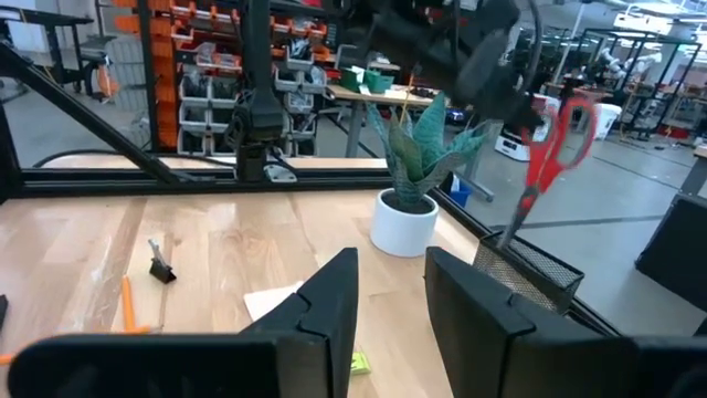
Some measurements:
Which way, right or left, is the correct direction to pan the camera to centre the red-handled scissors at <546, 166>?
Right.
After swapping the positions of the small black clip at <160, 270> and the red-handled scissors at <546, 166> in an editor, which side of the red-handled scissors at <546, 166> is the small black clip at <160, 270> on, left or right?
Right.
